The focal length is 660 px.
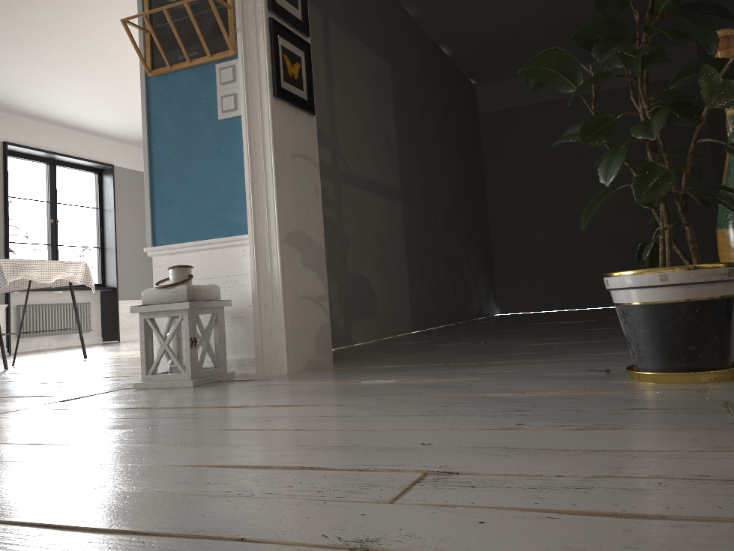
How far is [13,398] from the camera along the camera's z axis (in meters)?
2.68

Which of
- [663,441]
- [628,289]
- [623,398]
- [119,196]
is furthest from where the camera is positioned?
[119,196]

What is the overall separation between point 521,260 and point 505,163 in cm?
126

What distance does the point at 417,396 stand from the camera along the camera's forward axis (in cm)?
186

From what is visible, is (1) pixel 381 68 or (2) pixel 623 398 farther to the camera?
(1) pixel 381 68

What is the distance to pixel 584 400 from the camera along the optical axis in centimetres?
158

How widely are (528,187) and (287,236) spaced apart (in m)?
6.05

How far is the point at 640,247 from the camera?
6.43ft

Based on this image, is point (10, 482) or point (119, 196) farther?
point (119, 196)

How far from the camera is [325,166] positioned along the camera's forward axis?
4231mm

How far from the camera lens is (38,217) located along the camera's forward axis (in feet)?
149

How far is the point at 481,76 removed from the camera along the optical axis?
8230 mm

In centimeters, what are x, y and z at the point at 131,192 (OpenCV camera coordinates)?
(-364, -129, 1022)

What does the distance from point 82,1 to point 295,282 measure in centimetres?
413

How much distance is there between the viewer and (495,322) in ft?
20.1

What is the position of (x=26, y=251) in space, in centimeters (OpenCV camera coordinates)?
(-2272, -162, 4448)

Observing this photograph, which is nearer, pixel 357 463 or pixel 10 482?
pixel 357 463

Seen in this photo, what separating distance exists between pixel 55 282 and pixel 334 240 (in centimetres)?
276

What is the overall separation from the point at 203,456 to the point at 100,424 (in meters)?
0.66

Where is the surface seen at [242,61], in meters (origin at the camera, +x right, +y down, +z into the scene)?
(-0.54, -0.93, 2.83)

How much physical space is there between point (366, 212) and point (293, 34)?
1930 mm

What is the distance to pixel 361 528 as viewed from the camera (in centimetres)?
81

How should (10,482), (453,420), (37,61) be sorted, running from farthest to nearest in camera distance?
(37,61) → (453,420) → (10,482)
